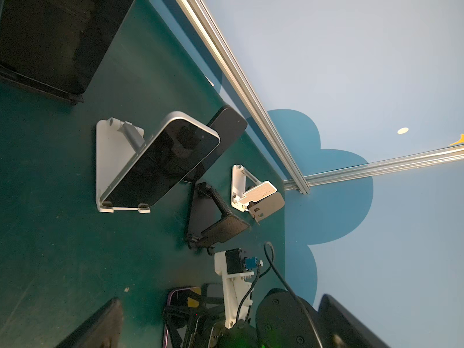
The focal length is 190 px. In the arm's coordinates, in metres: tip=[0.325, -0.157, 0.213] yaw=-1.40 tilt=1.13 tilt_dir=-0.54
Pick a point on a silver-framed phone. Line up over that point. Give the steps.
Silver-framed phone: pixel (163, 169)
Going straight down, the gripper lands at: (65, 279)
Error right in the image ≈ 0.039 m
Error up in the image ≈ 0.105 m
Image right, in the arm's axes = (cos(yaw), sin(yaw)) = (cos(-1.40), sin(-1.40)) = (0.170, -0.985)
Image up, in the arm's axes = (-sin(yaw), cos(yaw)) = (0.985, 0.170)
Move = error right · image right + error up · image up = 0.039 · (0.170, -0.985) + 0.105 · (0.985, 0.170) = (0.110, -0.021) m
New position = tip + move = (0.325, -0.157) + (0.110, -0.021) = (0.435, -0.178) m
Length of the move = √(0.110² + (-0.021)²) = 0.112 m
Lined up before moving (within 0.02 m)? 0.112 ≥ 0.02, so no
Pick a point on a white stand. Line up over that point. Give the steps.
White stand: pixel (109, 162)
Going straight down, the gripper lands at: (65, 279)
Error right in the image ≈ 0.018 m
Error up in the image ≈ 0.128 m
Image right, in the arm's axes = (cos(yaw), sin(yaw)) = (cos(-1.40), sin(-1.40)) = (0.170, -0.985)
Image up, in the arm's axes = (-sin(yaw), cos(yaw)) = (0.985, 0.170)
Move = error right · image right + error up · image up = 0.018 · (0.170, -0.985) + 0.128 · (0.985, 0.170) = (0.129, 0.004) m
New position = tip + move = (0.325, -0.157) + (0.129, 0.004) = (0.454, -0.153) m
Length of the move = √(0.129² + 0.004²) = 0.129 m
Lined up before moving (within 0.02 m)? 0.129 ≥ 0.02, so no
